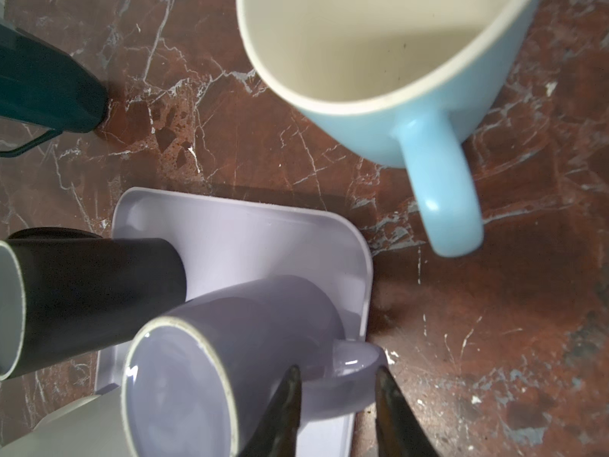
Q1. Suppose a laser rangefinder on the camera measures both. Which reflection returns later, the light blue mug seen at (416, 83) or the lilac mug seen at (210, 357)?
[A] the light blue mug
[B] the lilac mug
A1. B

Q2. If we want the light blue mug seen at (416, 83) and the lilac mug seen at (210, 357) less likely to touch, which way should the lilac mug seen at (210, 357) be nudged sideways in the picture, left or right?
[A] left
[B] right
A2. A

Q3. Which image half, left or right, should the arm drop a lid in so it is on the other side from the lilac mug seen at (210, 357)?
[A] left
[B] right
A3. B

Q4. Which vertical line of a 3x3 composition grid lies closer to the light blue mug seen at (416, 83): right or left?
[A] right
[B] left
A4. A

